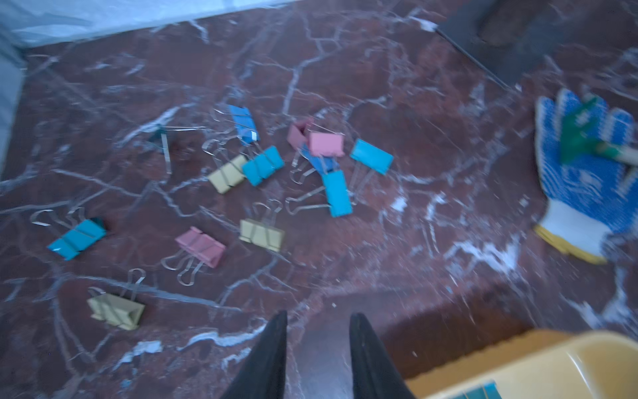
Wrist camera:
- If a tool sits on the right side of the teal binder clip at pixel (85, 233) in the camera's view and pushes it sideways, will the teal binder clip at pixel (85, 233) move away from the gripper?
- Yes
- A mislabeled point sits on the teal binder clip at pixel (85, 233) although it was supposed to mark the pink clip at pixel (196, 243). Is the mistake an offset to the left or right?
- Left
